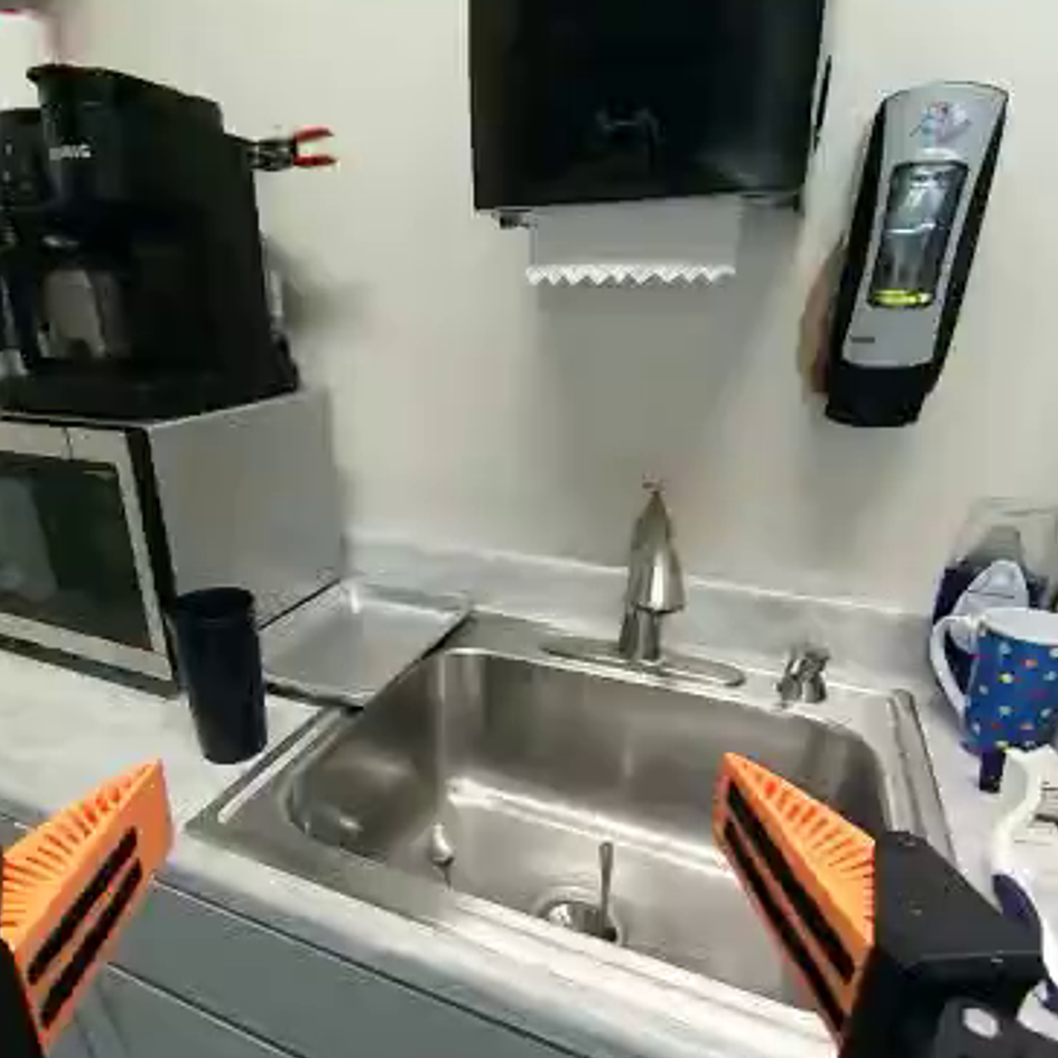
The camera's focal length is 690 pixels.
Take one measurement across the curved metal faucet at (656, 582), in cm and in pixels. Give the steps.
True span ~ 17.9 cm
Edge pixels: (646, 660), (666, 510)
Span in the image = sqrt((666 - 646)**2 + (660 - 510)**2) = 151 px
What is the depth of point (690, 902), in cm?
76.4
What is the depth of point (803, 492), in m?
0.798
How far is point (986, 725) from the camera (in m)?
0.638
